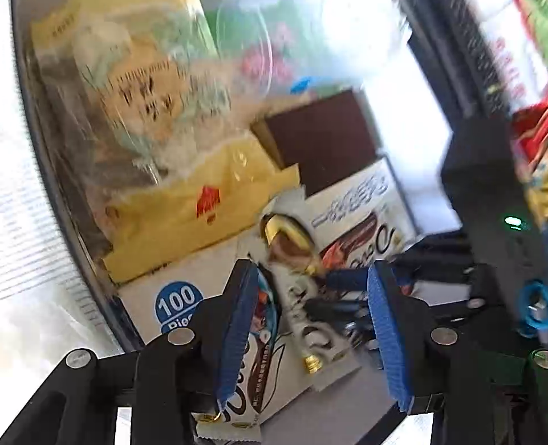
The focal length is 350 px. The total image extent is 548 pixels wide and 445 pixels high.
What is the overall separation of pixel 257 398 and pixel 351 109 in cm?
24.4

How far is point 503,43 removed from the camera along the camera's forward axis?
286 millimetres

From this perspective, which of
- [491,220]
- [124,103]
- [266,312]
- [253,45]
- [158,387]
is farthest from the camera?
[253,45]

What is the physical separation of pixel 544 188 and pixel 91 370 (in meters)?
0.556

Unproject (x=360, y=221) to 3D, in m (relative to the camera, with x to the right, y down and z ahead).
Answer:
(0.073, 0.000, 0.295)

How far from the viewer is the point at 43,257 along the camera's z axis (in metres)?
0.203

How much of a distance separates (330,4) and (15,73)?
0.846 ft

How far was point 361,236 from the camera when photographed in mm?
290

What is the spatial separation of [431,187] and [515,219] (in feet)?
0.730

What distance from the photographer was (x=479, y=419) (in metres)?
0.048

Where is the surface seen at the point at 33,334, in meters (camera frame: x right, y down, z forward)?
(-0.137, 0.067, 0.159)

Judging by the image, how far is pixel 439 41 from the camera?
0.893 ft

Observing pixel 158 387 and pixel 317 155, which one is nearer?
pixel 158 387

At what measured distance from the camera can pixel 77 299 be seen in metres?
0.203

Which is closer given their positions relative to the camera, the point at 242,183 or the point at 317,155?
the point at 242,183

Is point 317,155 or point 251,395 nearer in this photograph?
point 251,395

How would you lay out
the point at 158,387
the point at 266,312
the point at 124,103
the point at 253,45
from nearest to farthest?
1. the point at 158,387
2. the point at 124,103
3. the point at 266,312
4. the point at 253,45

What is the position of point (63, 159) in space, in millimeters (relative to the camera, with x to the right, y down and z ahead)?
(-139, -36, 198)

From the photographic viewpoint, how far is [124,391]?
2.88 inches

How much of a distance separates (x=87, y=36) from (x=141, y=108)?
0.206 feet

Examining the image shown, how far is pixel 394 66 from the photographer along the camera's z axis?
0.912 feet

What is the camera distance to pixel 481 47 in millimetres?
281

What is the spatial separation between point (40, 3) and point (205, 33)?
129 millimetres
